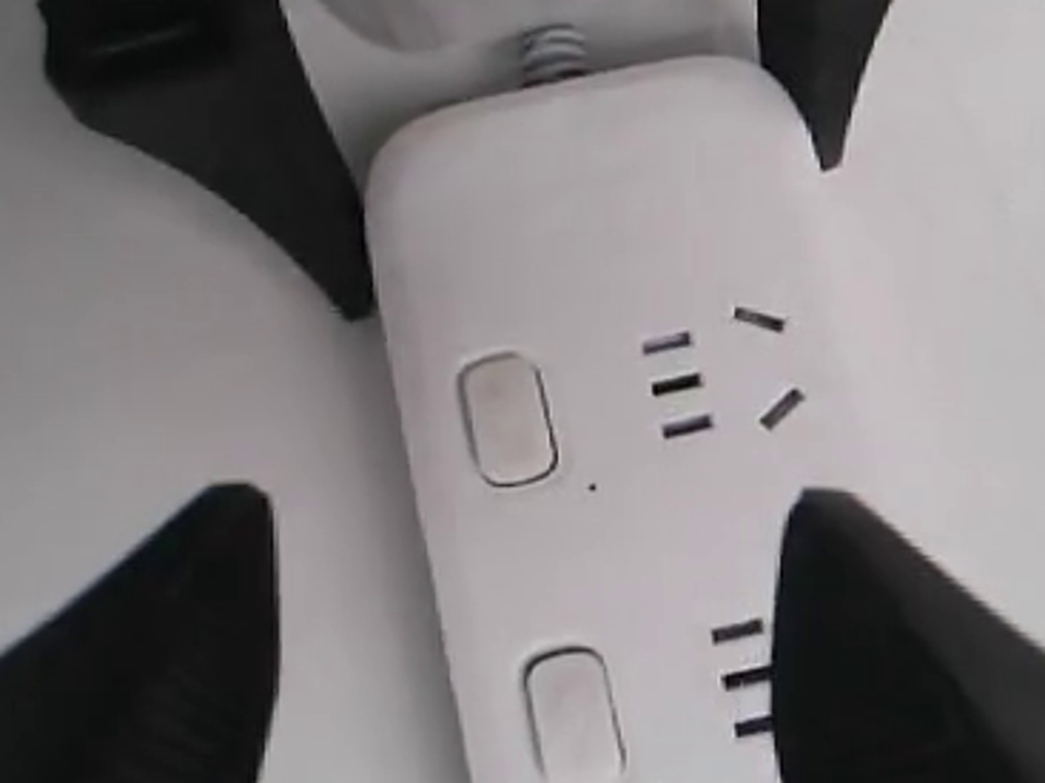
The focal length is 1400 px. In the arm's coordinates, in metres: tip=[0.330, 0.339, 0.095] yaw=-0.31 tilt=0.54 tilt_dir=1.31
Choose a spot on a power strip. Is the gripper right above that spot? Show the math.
Power strip: pixel (616, 382)
Going straight down, the gripper lands at: (521, 607)
Error right in the picture ≈ 0.013 m
Error up in the picture ≈ 0.031 m
Picture right, in the arm's axes = (cos(yaw), sin(yaw)) = (cos(-0.31), sin(-0.31)) = (0.952, -0.305)
Picture up, in the arm's axes = (-sin(yaw), cos(yaw)) = (0.305, 0.952)
Move = error right * picture right + error up * picture up = 0.013 * (0.952, -0.305) + 0.031 * (0.305, 0.952) = (0.022, 0.026) m
Goal = tip + move = (0.330, 0.339) + (0.022, 0.026) = (0.352, 0.365) m
Length of the move = sqrt(0.022^2 + 0.026^2) = 0.034 m
Lined up (within 0.02 m)? 0.034 >= 0.02, so no
